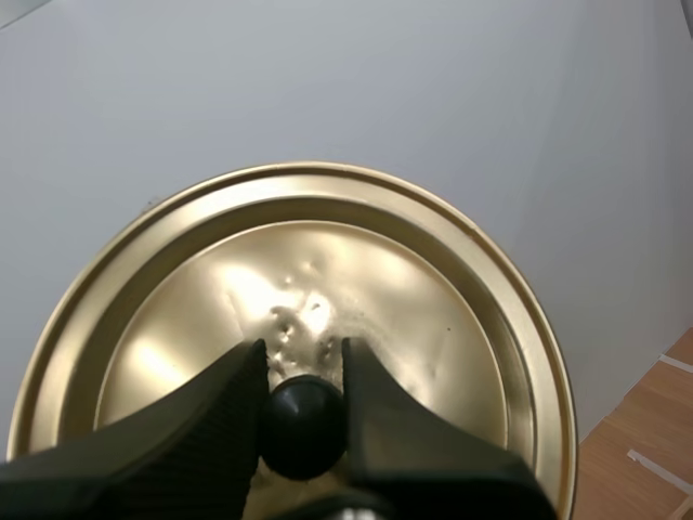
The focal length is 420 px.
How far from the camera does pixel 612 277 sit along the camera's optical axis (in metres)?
0.60

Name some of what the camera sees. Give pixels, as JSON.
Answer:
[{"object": "golden lid", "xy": [422, 314]}]

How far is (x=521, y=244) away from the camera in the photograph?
1.732 feet

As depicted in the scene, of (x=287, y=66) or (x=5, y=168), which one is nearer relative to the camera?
(x=5, y=168)

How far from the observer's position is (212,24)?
360mm

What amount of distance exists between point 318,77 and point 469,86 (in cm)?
17.2

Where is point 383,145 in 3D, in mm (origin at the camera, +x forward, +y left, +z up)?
(437, -31, 117)

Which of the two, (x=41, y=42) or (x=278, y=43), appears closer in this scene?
(x=41, y=42)

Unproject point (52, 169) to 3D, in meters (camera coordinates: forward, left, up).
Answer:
(0.335, 0.242, 0.072)

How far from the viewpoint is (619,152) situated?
55.9 centimetres

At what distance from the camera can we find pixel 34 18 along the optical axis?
1.038ft

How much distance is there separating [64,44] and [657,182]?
2.343ft

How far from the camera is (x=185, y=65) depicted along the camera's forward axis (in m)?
0.36

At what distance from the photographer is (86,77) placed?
13.11 inches

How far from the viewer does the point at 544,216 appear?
53.2 cm

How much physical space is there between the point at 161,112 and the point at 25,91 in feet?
0.32

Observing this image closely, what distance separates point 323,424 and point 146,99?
0.34 metres

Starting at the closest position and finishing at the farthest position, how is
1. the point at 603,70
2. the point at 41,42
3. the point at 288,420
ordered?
the point at 288,420
the point at 41,42
the point at 603,70
